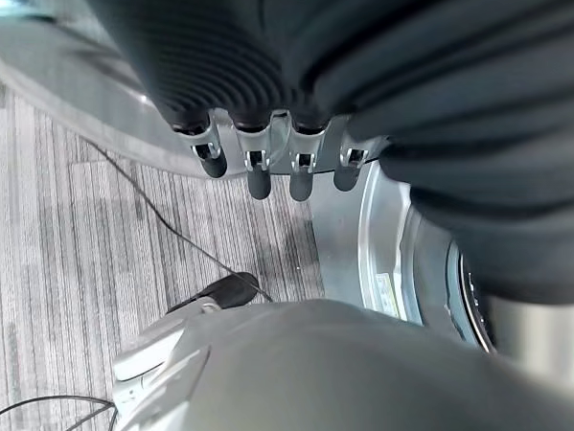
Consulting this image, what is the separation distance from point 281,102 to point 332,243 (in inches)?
20.76

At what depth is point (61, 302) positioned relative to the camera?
54.2 cm

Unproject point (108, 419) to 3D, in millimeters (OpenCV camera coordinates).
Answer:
(-319, 367, 523)

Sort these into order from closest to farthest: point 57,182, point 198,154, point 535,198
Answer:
point 535,198, point 198,154, point 57,182

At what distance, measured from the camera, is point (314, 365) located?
0.075 meters

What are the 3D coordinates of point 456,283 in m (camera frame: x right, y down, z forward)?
(0.188, 0.076, 0.330)

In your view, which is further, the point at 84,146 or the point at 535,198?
the point at 84,146

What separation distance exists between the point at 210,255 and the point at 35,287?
0.309 meters

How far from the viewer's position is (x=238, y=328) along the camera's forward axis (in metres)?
0.117

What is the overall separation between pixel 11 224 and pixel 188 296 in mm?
343

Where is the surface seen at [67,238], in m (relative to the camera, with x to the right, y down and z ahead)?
(-0.409, 0.043, 0.561)

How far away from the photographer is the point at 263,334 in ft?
0.311

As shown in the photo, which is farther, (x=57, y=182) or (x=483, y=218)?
(x=57, y=182)

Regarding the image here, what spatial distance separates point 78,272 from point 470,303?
627 millimetres

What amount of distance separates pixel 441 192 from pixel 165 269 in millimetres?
580

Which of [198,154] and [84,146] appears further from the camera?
[84,146]

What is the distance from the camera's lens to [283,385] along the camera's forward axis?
0.073 meters

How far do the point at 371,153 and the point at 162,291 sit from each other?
517 millimetres

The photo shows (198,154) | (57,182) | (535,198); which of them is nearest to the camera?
(535,198)

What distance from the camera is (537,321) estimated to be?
0.088 m

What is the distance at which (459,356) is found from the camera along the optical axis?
75 millimetres

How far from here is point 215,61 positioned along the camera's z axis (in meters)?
0.074

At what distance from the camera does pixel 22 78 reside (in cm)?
20.0
